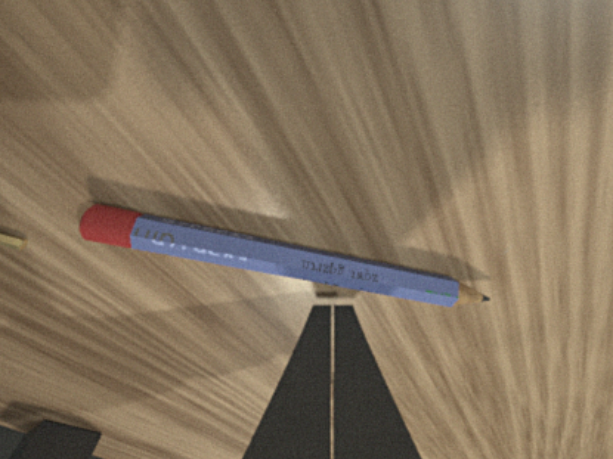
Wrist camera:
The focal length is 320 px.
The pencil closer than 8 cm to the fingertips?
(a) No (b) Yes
(b) Yes
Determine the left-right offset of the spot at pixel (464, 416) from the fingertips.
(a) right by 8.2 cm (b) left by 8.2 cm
(a) right by 8.2 cm
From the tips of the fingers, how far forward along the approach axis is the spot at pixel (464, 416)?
1.0 cm
